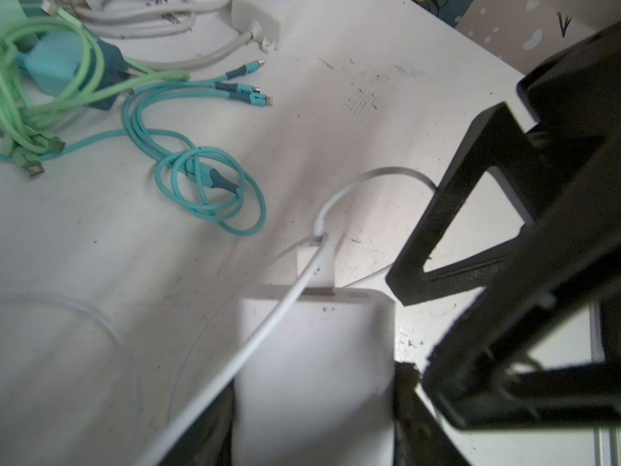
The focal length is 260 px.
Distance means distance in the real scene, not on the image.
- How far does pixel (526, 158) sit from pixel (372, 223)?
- 129mm
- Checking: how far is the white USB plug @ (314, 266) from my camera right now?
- 86mm
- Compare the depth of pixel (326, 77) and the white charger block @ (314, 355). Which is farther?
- pixel (326, 77)
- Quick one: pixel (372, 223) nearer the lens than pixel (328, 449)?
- no
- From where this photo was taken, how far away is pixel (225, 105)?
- 229mm
